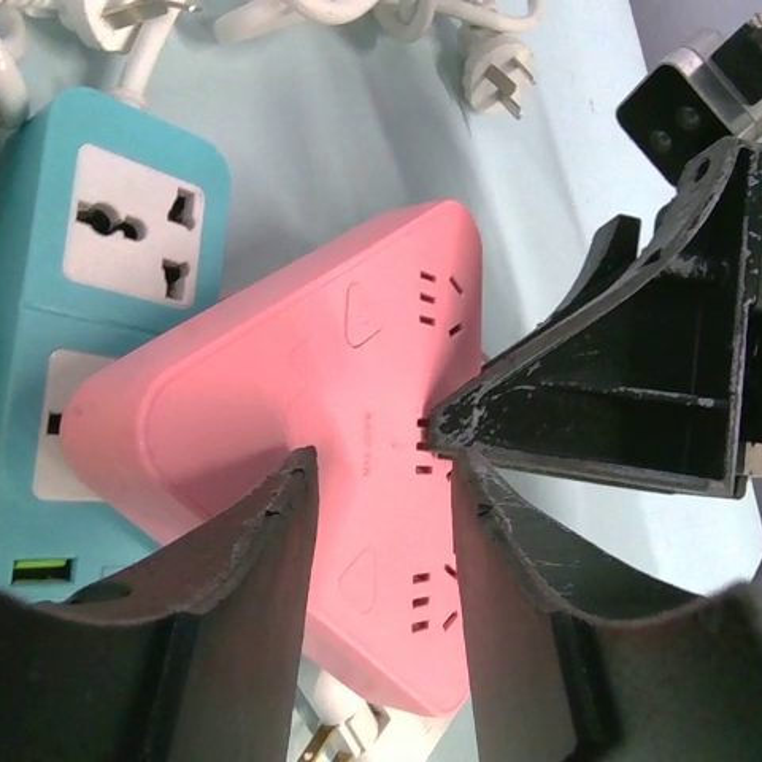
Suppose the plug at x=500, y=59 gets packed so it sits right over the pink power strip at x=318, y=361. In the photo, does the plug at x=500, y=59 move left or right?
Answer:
left
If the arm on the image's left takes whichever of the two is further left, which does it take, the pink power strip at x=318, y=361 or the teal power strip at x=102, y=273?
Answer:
the teal power strip
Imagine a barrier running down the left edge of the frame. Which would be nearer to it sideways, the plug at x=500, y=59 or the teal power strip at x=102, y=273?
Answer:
the teal power strip
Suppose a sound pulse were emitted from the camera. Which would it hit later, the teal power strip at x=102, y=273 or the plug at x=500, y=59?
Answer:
the plug
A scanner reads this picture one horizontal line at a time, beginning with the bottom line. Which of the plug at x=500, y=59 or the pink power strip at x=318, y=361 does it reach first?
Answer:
the pink power strip
